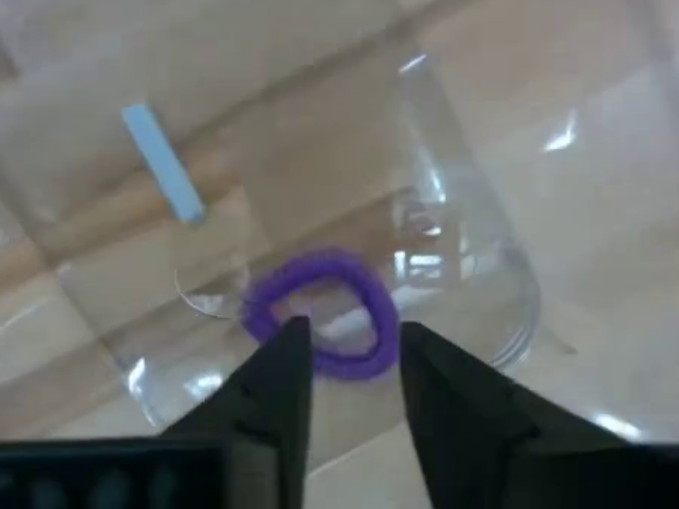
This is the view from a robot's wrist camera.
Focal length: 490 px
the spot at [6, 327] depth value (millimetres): 167
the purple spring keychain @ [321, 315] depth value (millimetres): 176
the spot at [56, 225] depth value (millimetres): 163
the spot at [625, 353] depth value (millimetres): 188
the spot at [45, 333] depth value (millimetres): 168
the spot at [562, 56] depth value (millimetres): 169
